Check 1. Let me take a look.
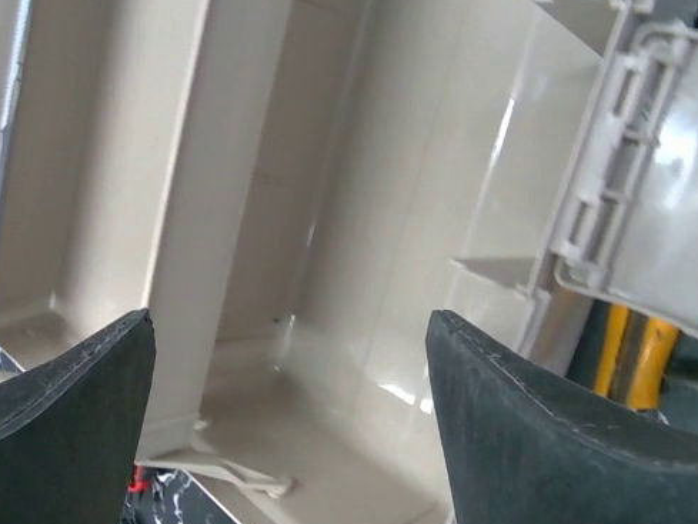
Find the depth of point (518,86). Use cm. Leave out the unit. 33.3
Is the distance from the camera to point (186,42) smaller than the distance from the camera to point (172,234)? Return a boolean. false
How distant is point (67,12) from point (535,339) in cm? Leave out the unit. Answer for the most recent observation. 29.9
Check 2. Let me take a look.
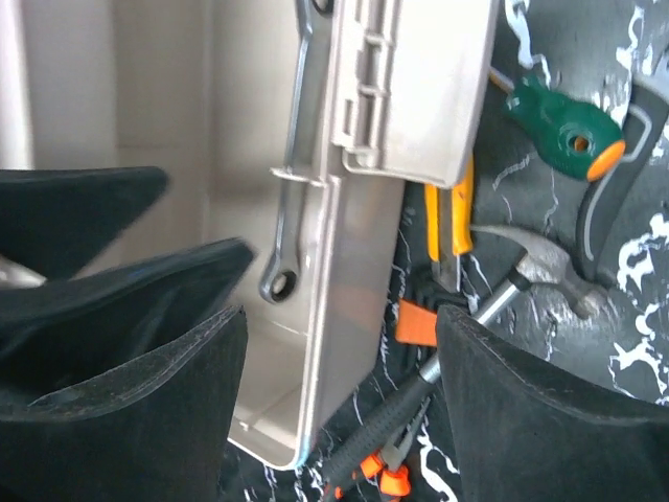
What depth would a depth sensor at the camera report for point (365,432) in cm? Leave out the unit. 32.1
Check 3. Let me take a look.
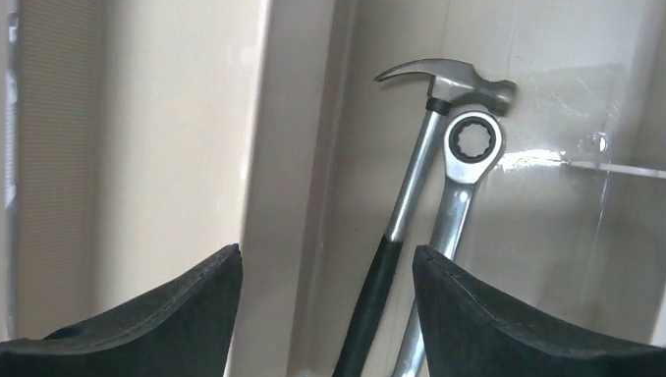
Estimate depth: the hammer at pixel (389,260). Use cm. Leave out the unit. 29.5
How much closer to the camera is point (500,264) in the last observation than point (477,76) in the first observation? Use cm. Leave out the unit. 7.8
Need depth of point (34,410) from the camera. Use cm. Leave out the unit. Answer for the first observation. 8.3
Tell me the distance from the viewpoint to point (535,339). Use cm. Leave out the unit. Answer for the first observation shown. 22.1
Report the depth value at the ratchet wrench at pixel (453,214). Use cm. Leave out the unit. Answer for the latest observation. 27.9
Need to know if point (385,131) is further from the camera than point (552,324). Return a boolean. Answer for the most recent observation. true
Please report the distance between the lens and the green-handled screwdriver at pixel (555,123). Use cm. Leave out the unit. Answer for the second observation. 21.3
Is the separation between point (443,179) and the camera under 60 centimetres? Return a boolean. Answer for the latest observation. true
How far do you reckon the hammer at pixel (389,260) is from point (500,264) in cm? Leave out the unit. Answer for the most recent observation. 7.2
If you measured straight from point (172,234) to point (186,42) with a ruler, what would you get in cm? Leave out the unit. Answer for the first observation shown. 10.7
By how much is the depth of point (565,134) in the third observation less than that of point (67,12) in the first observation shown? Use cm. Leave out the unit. 8.2
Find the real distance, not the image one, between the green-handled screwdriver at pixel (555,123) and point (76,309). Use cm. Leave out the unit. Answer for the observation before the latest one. 21.2
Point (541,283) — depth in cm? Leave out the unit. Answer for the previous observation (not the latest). 25.1
